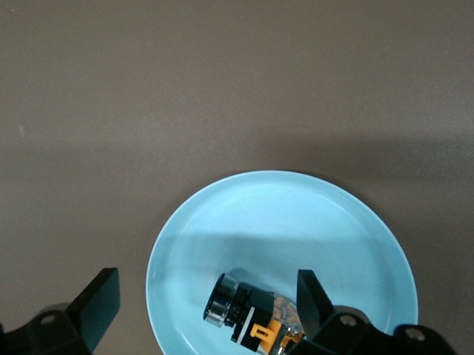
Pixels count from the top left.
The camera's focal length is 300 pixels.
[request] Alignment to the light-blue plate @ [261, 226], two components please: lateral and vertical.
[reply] right 3.5 centimetres, up 1.7 centimetres
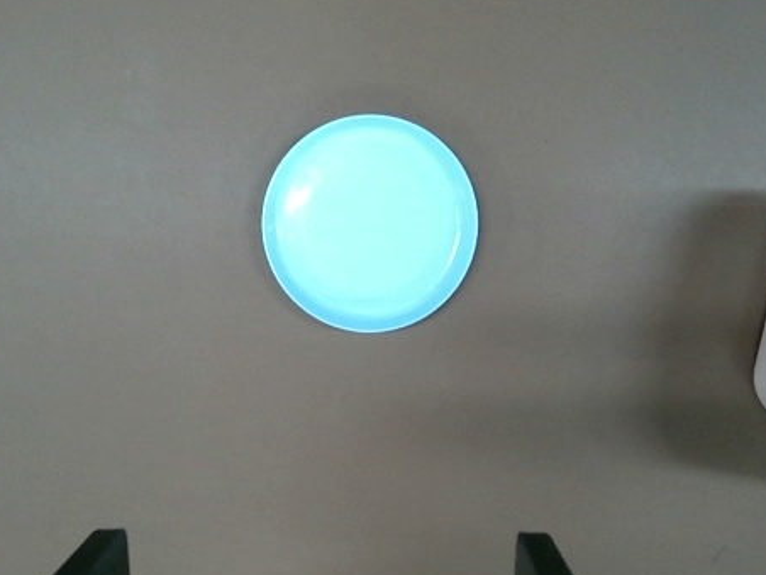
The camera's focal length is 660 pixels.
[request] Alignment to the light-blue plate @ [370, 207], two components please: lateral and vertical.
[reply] right 1.6 centimetres, up 12.5 centimetres
